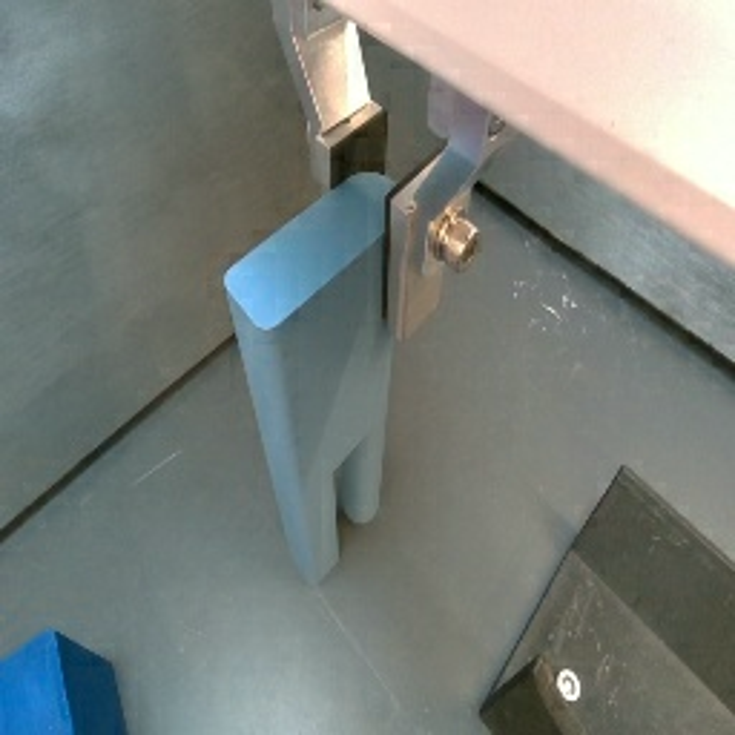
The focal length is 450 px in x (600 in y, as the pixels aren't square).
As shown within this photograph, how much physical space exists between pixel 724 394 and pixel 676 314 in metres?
0.046

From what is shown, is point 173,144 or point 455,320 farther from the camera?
point 455,320

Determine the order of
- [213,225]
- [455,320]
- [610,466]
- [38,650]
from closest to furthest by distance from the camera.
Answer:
[38,650] < [610,466] < [213,225] < [455,320]

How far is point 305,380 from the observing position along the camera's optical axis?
12.7cm

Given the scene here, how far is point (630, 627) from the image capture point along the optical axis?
208 millimetres

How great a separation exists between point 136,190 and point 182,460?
0.118 meters

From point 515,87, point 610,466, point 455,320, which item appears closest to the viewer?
point 515,87

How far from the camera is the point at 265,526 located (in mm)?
237

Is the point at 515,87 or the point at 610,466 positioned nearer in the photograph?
the point at 515,87

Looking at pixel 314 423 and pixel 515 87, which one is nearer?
pixel 515 87

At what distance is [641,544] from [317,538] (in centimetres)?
15.2

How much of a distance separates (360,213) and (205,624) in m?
0.172

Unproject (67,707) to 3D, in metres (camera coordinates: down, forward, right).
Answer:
(0.090, 0.156, -0.102)

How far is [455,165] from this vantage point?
0.101 meters

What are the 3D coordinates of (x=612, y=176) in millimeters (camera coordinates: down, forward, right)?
(-21, 64, 37)

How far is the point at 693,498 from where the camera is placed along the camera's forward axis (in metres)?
0.245

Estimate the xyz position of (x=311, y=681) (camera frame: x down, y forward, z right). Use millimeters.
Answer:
(108, 204, -22)

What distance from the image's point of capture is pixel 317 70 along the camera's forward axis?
0.392 ft

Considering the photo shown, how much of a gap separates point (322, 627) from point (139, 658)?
8.6 centimetres

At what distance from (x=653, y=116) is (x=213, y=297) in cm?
25.6

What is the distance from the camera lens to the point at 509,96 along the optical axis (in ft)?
0.233

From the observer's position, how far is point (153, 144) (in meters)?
0.257

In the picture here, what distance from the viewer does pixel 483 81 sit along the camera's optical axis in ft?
0.241
